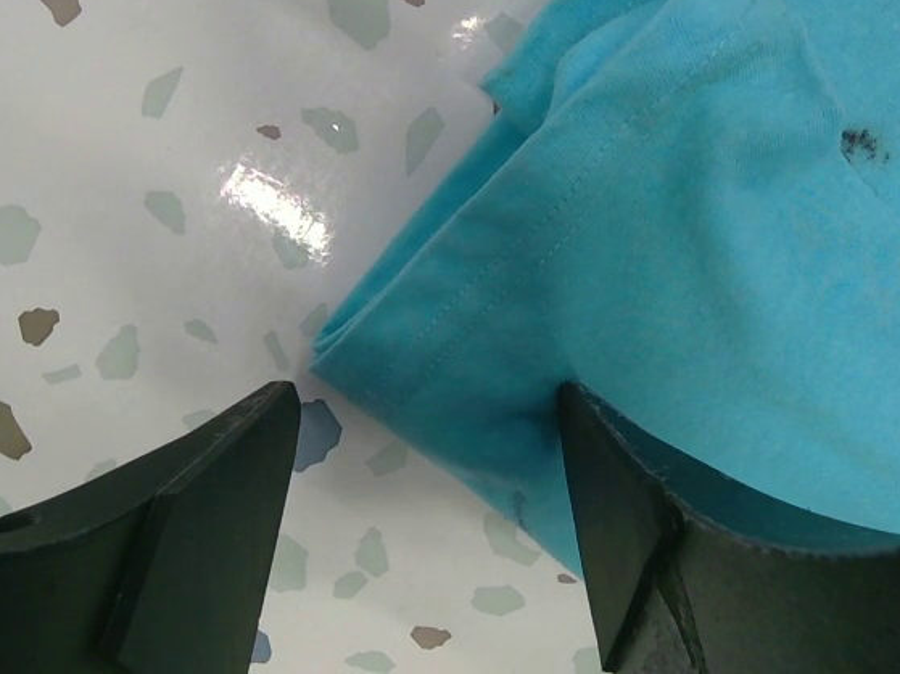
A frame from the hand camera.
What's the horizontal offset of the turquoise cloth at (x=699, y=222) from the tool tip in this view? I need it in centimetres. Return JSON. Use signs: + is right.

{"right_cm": 5.9}

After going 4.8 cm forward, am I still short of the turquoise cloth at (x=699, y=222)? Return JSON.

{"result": false}

